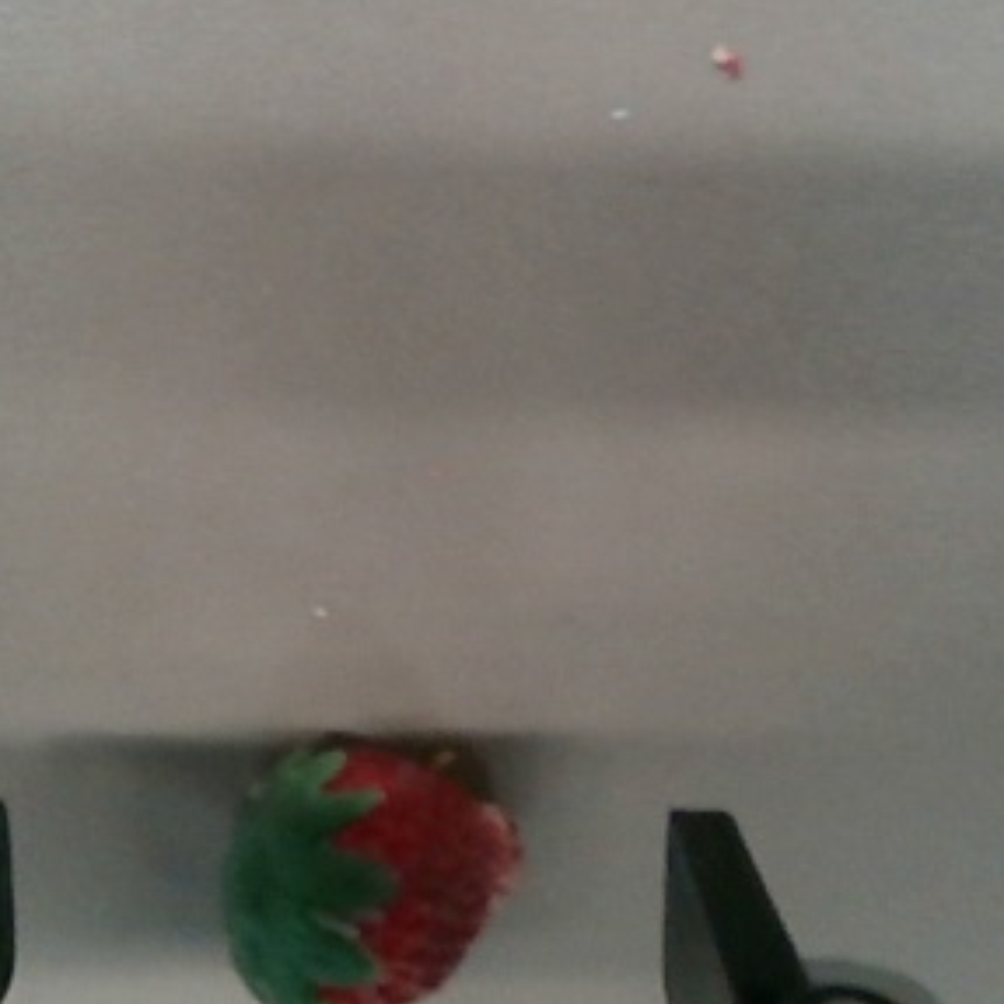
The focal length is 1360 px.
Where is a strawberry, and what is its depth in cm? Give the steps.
Pixel: (372, 869)
Edges: (242, 815), (455, 961)
Size in pixels = sqrt((455 - 242)**2 + (961 - 815)**2) = 258 px
Physical size ~ 3.0 cm
Depth = focal length * physical size / size in pixels = 1360 * 3.0 / 258 = 15.8 cm
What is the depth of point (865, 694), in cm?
17.1
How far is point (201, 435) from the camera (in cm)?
16.0
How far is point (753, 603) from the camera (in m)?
0.167
